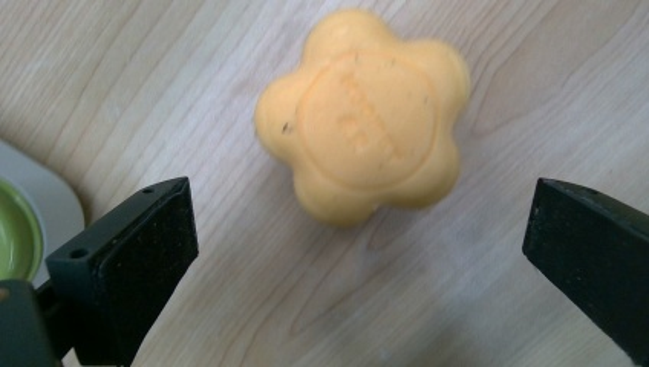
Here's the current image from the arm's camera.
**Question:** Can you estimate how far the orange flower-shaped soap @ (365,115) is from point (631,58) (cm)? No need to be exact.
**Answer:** 10

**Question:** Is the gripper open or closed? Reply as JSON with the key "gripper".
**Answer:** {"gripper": "open"}

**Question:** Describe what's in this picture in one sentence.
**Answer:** A yellow-orange flower-shaped object with raised markings sits on a light wood-grain surface between two black gripper fingers, with part of a green and grey item at the left edge.

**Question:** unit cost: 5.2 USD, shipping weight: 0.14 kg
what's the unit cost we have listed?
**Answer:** 5.2 USD

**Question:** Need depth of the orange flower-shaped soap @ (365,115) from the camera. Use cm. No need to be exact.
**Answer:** 9

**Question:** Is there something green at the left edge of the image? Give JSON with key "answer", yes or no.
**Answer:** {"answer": "yes"}

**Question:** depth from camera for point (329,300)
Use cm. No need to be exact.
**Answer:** 14

